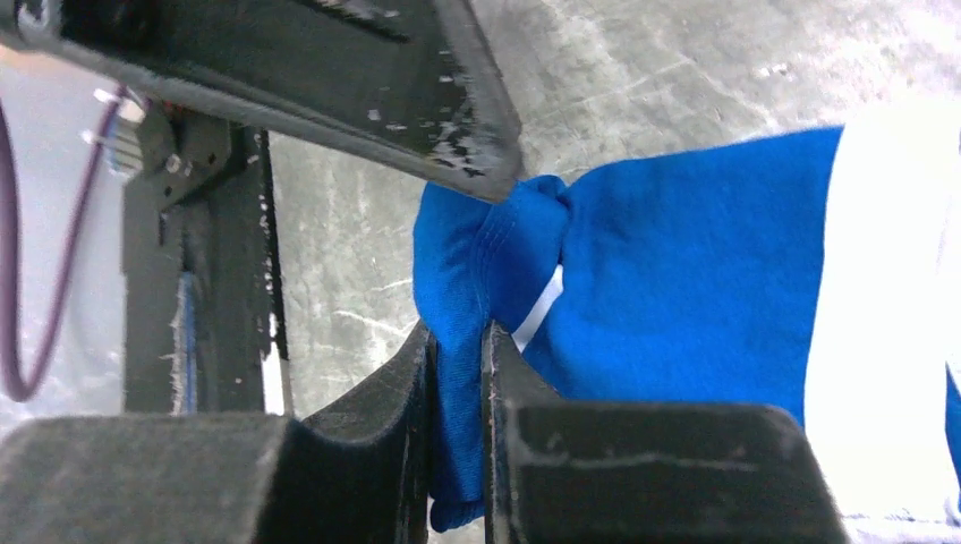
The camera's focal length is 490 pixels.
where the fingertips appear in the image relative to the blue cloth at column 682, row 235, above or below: Below
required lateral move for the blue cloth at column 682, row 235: Right
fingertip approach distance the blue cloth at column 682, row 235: 1.0 cm
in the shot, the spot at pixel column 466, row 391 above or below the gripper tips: Below
